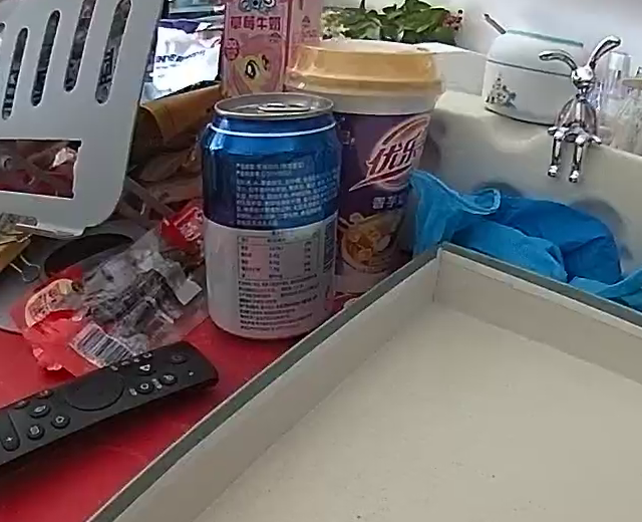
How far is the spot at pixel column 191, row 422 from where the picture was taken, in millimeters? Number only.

244

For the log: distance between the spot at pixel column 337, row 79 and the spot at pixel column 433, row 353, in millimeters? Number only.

139

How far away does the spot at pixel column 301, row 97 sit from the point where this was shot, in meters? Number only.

0.290

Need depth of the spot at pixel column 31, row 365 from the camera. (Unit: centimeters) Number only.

28.8

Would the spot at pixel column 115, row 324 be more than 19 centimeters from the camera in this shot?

yes

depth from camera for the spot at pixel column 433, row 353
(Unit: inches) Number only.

11.1

